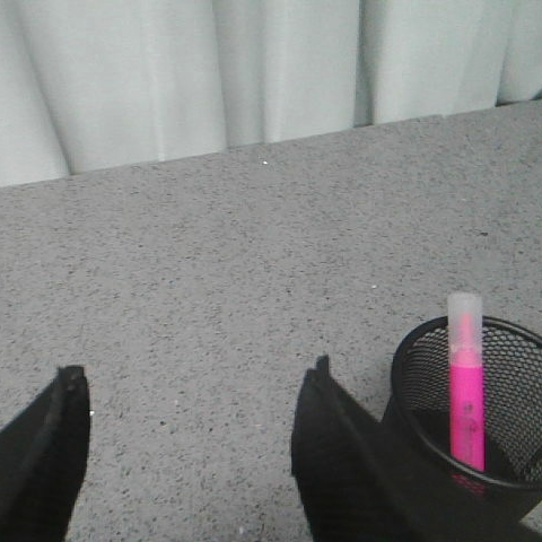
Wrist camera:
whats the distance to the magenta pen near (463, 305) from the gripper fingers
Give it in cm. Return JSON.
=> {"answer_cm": 20.0}
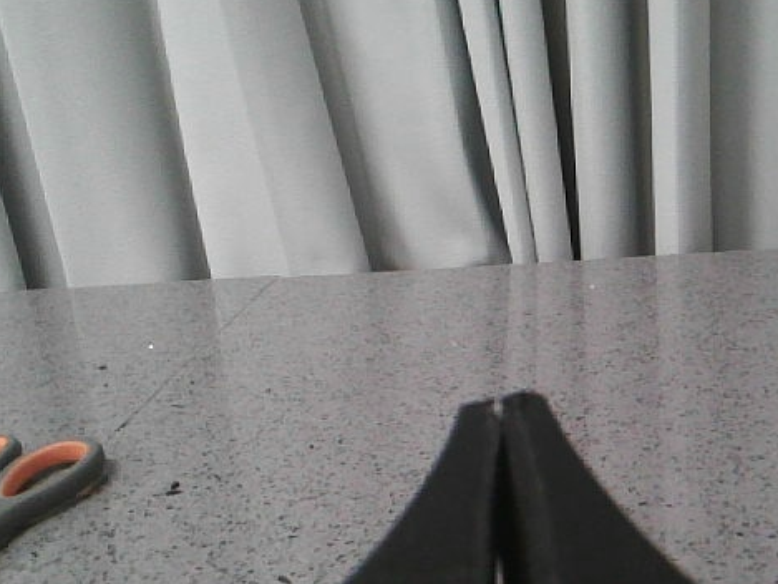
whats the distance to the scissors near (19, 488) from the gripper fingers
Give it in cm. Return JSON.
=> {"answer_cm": 33.1}
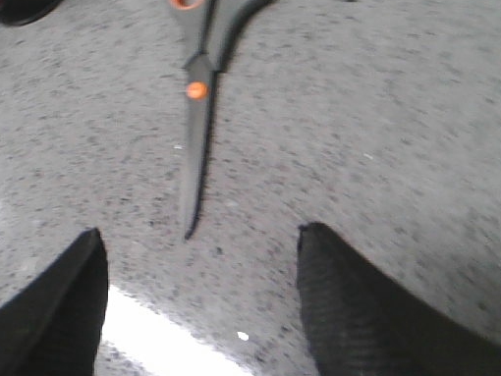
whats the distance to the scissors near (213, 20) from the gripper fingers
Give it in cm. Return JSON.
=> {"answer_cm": 19.6}
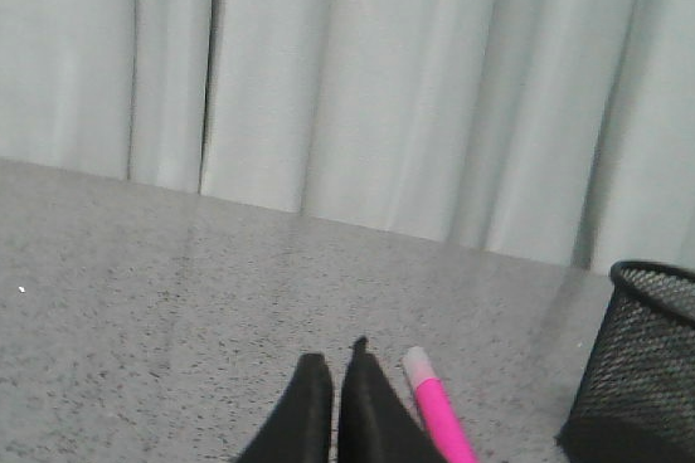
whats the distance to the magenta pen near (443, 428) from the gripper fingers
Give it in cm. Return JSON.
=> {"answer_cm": 20.0}
